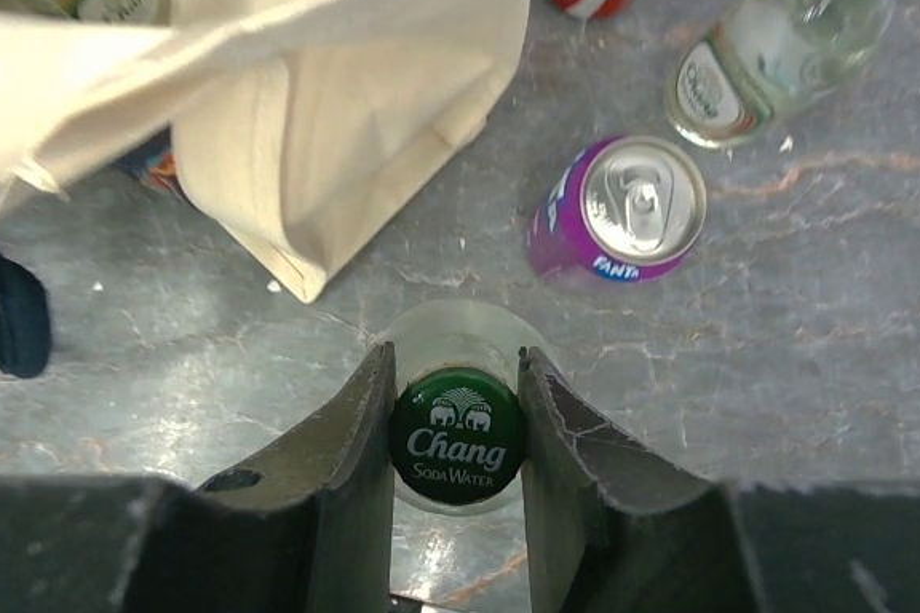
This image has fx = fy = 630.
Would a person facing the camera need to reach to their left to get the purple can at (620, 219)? yes
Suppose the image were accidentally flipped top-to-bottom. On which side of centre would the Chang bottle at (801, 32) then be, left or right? right
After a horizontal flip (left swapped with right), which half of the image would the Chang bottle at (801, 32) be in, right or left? left
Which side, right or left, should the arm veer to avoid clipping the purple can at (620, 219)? left
